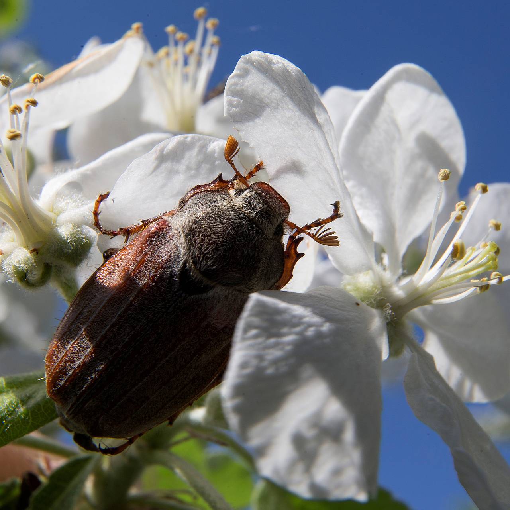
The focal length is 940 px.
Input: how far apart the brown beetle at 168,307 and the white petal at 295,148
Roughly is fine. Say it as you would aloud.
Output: Seventeen millimetres.
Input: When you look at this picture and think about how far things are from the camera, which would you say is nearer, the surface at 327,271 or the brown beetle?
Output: The brown beetle.
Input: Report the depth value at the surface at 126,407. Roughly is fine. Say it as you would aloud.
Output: Sixty-four millimetres.
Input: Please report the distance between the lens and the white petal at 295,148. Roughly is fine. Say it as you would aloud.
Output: Seventy-two millimetres.
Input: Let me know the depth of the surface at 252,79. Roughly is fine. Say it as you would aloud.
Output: Seventy-one millimetres.
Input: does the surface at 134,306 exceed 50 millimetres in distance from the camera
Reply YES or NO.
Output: YES.
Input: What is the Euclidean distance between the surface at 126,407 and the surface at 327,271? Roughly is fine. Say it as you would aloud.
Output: Forty-two millimetres.
